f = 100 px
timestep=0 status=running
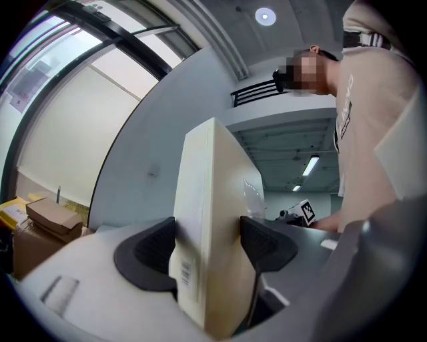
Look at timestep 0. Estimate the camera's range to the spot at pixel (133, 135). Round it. about 63 cm
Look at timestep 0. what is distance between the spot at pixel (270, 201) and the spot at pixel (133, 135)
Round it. about 612 cm
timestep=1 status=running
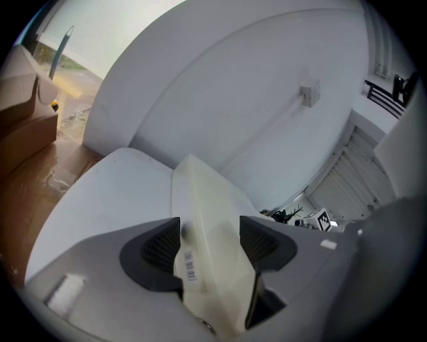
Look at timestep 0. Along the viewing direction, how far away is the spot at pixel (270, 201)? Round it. about 500 cm
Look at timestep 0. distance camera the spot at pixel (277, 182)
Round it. about 440 cm
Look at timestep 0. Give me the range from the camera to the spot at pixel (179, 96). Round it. about 98 cm
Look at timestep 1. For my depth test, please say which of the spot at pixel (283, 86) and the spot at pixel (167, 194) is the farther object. the spot at pixel (283, 86)
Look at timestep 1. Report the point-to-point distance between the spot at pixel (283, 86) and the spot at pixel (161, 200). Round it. about 40 cm
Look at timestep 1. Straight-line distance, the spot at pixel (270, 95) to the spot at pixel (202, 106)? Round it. about 19 cm
